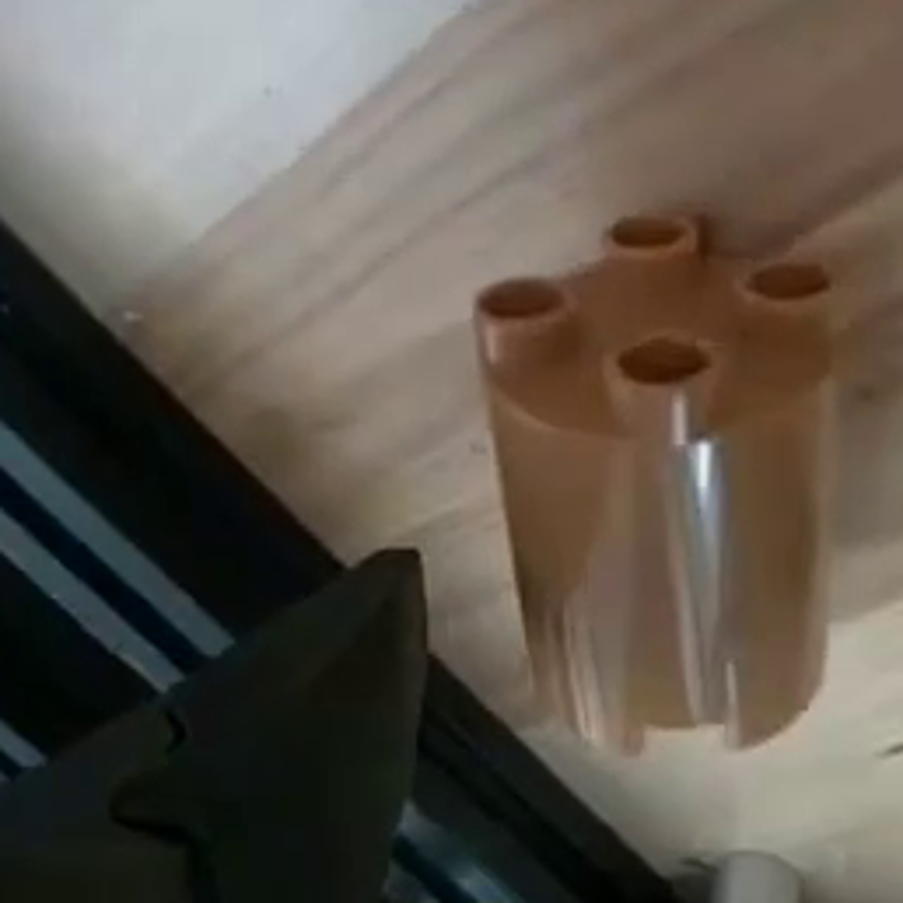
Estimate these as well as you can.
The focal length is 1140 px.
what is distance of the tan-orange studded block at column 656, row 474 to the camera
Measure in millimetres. About 92 mm.
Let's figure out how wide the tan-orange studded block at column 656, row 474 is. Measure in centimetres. My estimate is 3 cm.
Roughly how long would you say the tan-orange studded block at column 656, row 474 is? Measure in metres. It's 0.05 m long.
